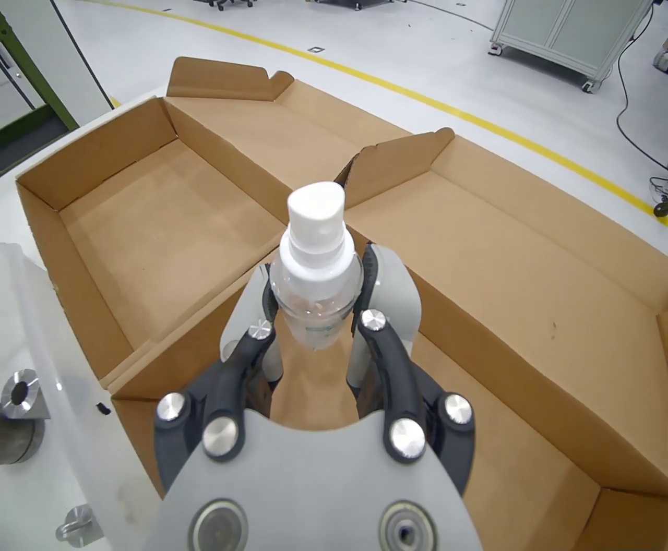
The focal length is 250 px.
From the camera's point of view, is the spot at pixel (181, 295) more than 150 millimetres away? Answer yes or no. yes
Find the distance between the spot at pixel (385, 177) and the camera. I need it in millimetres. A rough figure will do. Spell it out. two hundred fifty-nine millimetres
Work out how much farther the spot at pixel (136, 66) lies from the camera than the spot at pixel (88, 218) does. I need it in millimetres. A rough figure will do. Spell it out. one thousand six hundred eighty-nine millimetres
